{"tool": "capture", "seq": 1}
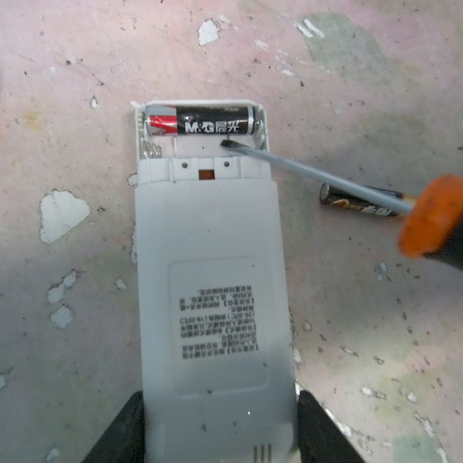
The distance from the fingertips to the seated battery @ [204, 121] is 10.1 centimeters.
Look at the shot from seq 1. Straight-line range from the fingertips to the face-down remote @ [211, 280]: 4.3 centimeters.
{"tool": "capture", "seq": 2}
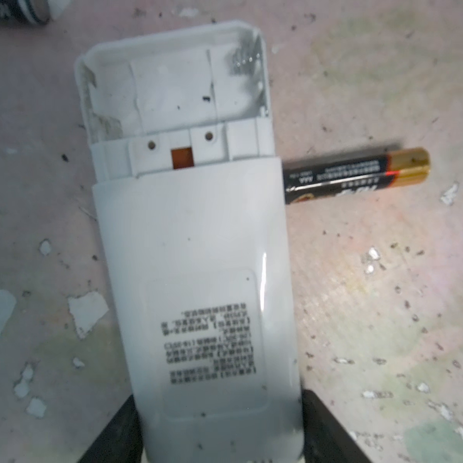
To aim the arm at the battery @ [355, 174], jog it 4.2 centimeters right and 7.2 centimeters up.
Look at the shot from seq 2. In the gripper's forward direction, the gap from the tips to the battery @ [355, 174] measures 1.7 centimeters.
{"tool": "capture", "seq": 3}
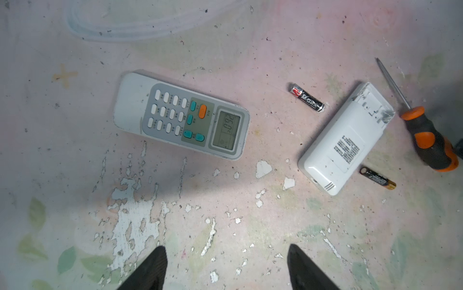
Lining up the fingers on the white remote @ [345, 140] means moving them 13.8 centimeters right and 2.3 centimeters up.
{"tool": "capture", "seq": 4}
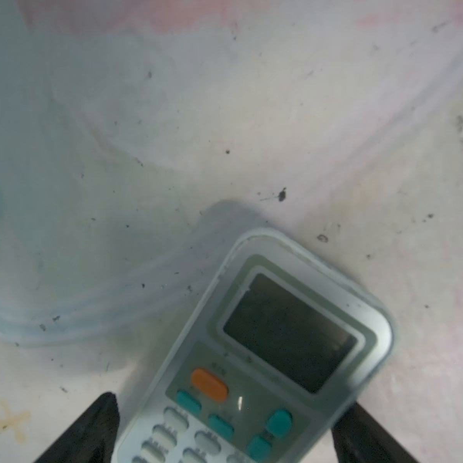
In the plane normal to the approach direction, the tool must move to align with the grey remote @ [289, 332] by 2.2 centimeters right and 3.0 centimeters up.
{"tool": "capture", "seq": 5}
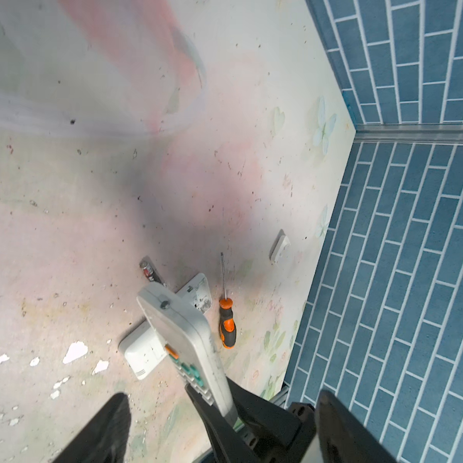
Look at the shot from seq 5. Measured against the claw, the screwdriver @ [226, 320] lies right.
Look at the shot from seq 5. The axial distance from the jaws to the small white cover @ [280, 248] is 38.6 centimeters.
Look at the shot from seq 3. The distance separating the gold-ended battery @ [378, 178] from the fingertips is 21.3 centimeters.
